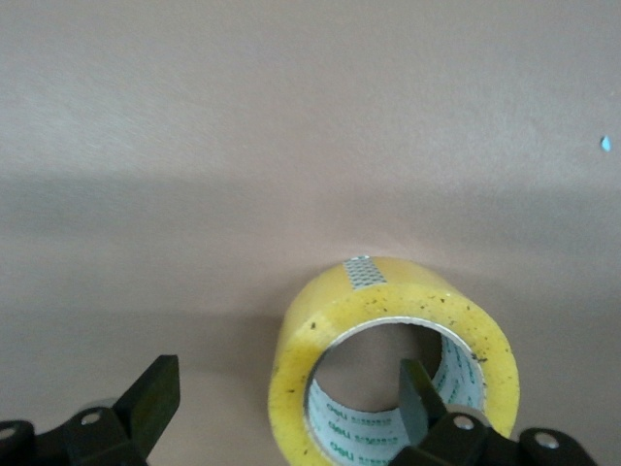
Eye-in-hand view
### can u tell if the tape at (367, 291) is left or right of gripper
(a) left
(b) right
b

